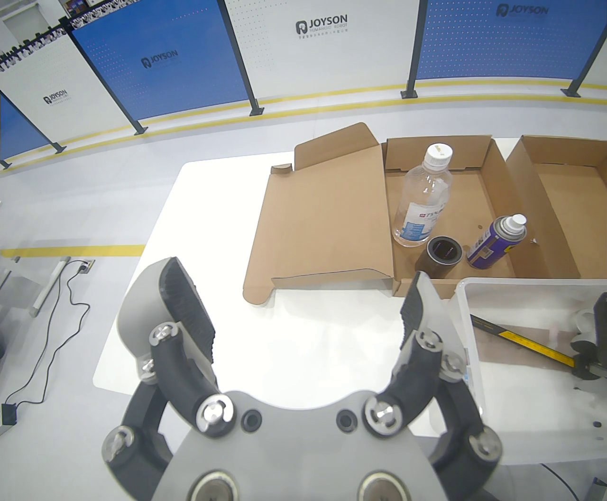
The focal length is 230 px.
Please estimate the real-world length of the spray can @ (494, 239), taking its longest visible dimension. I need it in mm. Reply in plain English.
The estimate for the length of the spray can @ (494, 239) is 113 millimeters.
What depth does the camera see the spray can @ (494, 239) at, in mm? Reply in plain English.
The spray can @ (494, 239) is at a depth of 313 millimeters.
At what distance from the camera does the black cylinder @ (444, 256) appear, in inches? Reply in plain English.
Measured from the camera, the black cylinder @ (444, 256) is 13.5 inches away.
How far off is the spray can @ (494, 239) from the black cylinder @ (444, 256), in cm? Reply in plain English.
The vector from the black cylinder @ (444, 256) to the spray can @ (494, 239) has a length of 6.9 centimeters.
